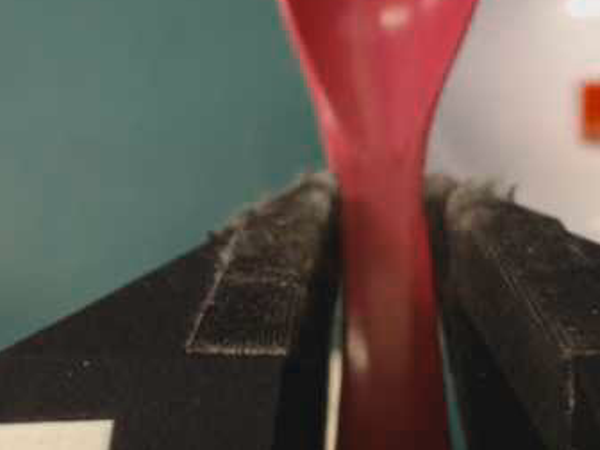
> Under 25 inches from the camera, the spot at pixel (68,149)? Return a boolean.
True
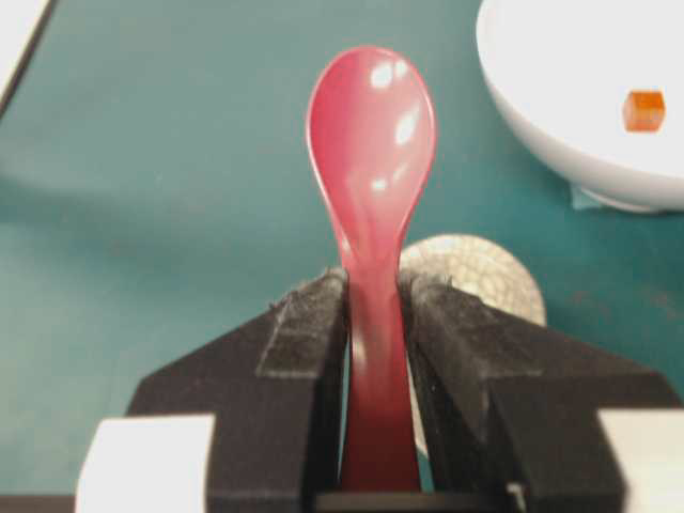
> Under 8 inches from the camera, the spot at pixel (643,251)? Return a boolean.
False
